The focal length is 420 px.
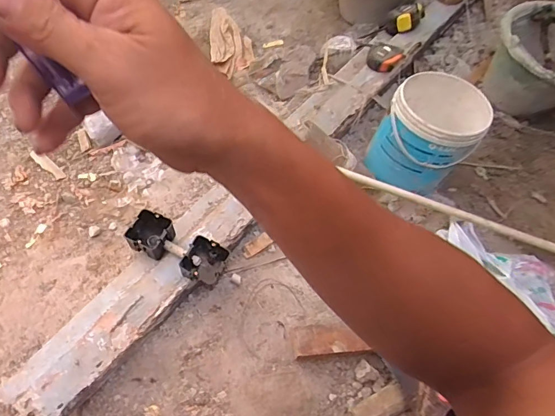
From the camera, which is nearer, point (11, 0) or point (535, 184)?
point (11, 0)

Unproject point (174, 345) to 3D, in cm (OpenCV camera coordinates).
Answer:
(-17.9, 23.8, 68.6)

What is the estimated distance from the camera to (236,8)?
122.3cm

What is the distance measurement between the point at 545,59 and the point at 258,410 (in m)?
1.044

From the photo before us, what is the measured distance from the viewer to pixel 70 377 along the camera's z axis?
0.593 metres

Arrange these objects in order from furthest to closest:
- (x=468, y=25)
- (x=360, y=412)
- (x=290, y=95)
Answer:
(x=468, y=25)
(x=290, y=95)
(x=360, y=412)

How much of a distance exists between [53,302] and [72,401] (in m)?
0.209

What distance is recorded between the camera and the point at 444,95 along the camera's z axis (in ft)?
3.236

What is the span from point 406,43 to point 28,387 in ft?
3.635

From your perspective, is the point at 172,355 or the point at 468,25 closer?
the point at 172,355

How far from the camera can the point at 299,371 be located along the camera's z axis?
2.263ft

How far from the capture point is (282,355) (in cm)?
69.9

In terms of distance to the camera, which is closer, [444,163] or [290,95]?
[444,163]

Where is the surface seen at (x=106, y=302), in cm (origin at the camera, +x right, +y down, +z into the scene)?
(-29.6, 16.3, 67.3)

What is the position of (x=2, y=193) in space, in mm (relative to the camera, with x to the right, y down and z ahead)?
(-620, -34, 850)

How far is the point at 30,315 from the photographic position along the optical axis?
697 millimetres

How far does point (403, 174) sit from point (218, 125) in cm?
75.6

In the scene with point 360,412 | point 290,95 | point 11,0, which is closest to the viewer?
point 11,0

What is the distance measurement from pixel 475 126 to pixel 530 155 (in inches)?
6.43

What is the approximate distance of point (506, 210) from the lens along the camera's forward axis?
91.7 cm

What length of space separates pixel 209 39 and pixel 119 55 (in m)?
1.084

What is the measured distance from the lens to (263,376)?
0.677 metres

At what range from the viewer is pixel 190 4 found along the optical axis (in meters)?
1.268
